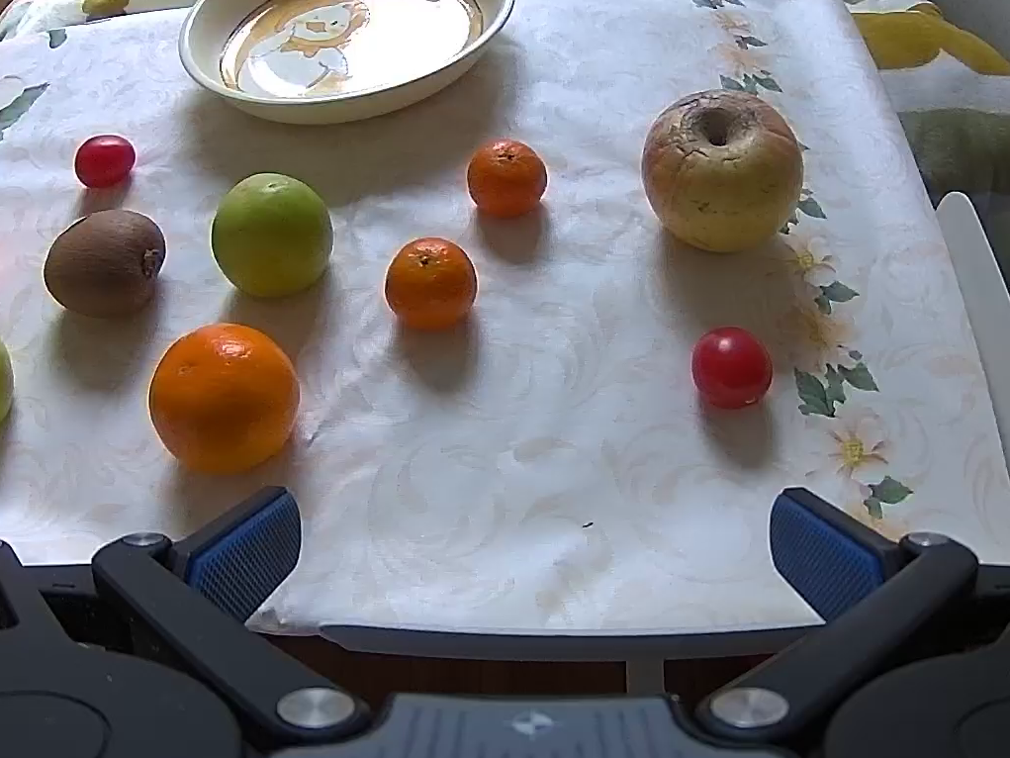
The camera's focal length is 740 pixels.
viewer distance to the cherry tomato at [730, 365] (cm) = 26.8
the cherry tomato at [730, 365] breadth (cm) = 3.1
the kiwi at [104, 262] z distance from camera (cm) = 27.5
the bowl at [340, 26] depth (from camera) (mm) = 412
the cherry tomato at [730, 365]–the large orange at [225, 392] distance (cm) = 18.1
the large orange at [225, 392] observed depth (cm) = 23.5
